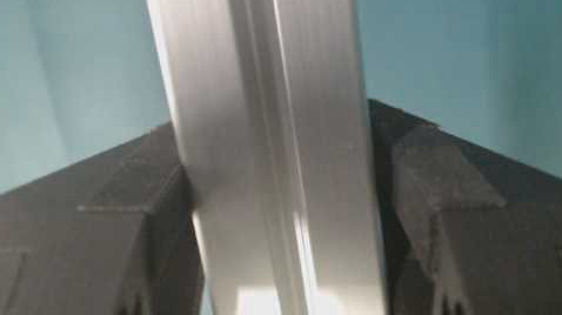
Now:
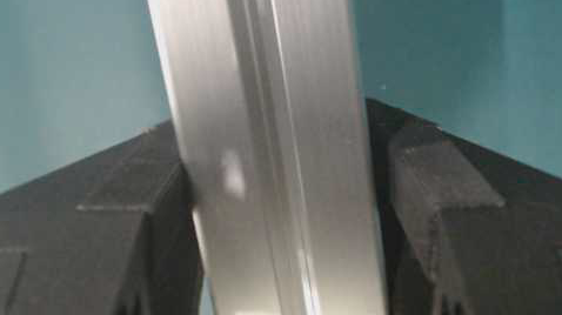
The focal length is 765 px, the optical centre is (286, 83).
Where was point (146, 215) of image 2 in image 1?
on the gripper
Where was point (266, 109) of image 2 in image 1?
moved
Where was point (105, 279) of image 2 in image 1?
on the gripper
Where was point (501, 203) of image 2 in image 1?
on the gripper
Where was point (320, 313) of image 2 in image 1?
moved
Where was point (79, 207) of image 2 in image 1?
on the gripper
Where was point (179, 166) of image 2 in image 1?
on the gripper
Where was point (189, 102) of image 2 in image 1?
moved
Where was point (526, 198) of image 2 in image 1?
on the gripper
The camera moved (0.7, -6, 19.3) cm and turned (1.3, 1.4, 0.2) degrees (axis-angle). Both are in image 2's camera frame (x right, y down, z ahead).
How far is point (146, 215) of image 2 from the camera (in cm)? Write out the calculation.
In image 1: it moves with the camera, so can't triangulate
Estimated depth ≈ 9.7 cm
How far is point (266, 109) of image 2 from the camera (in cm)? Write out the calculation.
In image 1: it moved, so can't triangulate
Estimated depth ≈ 12.1 cm
